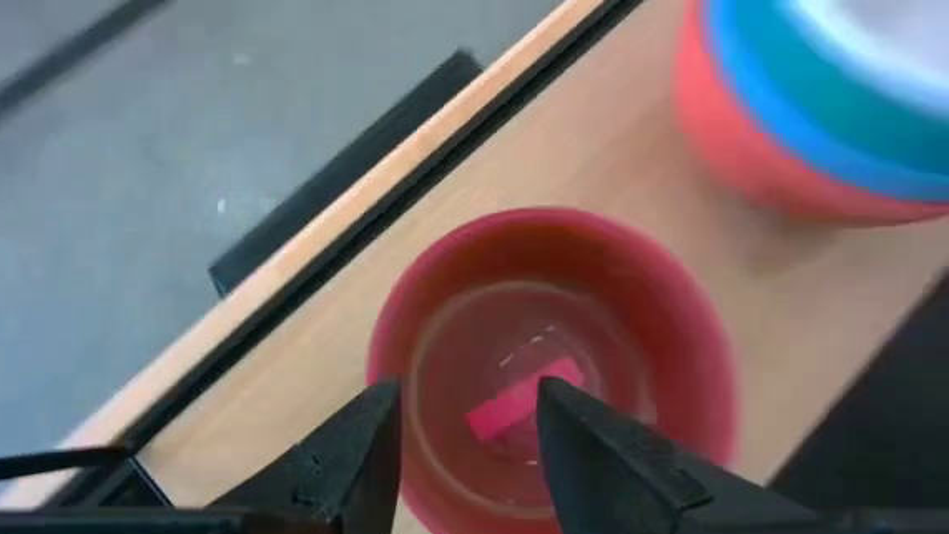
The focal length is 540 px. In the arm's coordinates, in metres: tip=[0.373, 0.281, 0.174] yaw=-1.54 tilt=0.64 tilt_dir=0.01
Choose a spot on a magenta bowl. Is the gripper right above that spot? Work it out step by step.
Magenta bowl: at (690, 358)
Where the gripper would land: (445, 431)
Gap right in the picture ≈ 0.082 m
Gap up in the picture ≈ 0.021 m
Picture right, in the arm's axes = (cos(yaw), sin(yaw)) = (cos(-1.54), sin(-1.54)) = (0.031, -1.000)
Picture up, in the arm's axes = (-sin(yaw), cos(yaw)) = (1.000, 0.031)
Move = gap right × picture right + gap up × picture up = 0.082 × (0.031, -1.000) + 0.021 × (1.000, 0.031) = (0.024, -0.081) m
New position = tip + move = (0.373, 0.281) + (0.024, -0.081) = (0.397, 0.200) m
Distance to move = √(0.024² + (-0.081)²) = 0.084 m
Lined up (within 0.02 m)? 0.084 ≥ 0.02, so no
